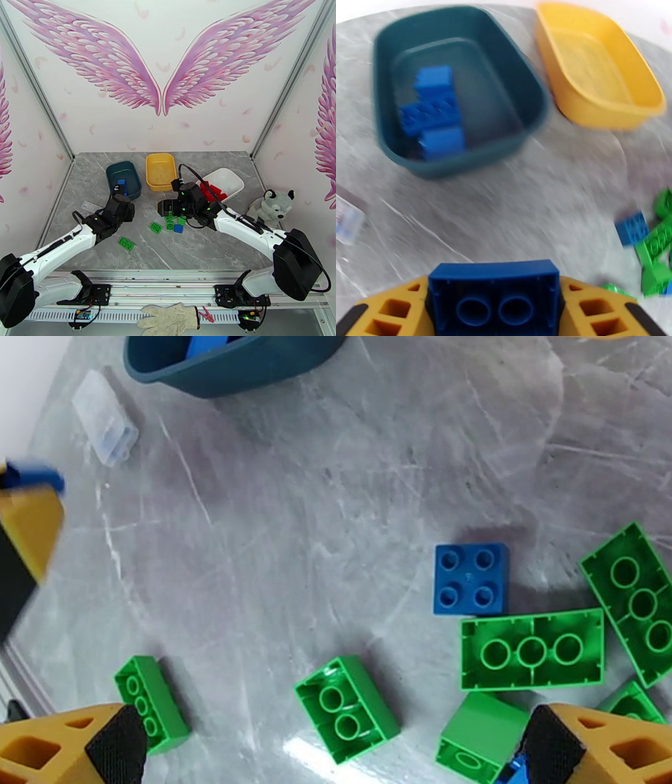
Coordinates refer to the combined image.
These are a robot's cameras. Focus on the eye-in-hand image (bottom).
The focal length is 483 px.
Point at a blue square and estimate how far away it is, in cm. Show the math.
Location: (469, 577)
Edge pixels: (471, 543), (471, 616)
Span in pixels = 616 - 543 = 73 px
True span ≈ 3.1 cm
Distance from the camera = focal length · true span / span in pixels = 483 · 3.1 / 73 = 20.5 cm
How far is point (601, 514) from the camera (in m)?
0.20
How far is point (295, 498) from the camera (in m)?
0.28
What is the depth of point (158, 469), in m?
0.35
